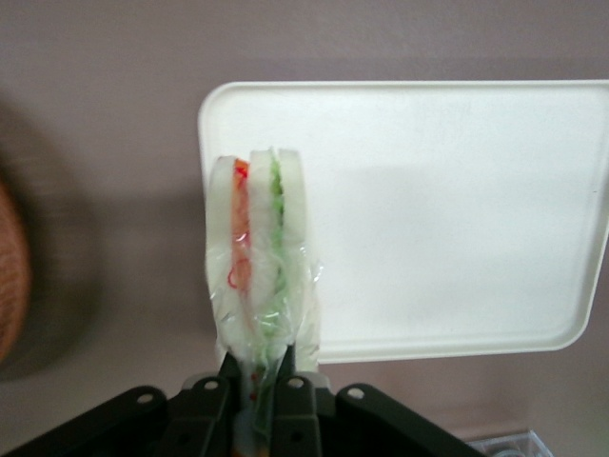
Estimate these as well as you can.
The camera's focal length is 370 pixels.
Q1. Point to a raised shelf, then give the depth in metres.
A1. raised shelf not found

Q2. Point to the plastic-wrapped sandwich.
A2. (x=259, y=258)

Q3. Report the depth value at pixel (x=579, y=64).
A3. 0.318 m

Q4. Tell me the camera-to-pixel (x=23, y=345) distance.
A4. 0.361 m

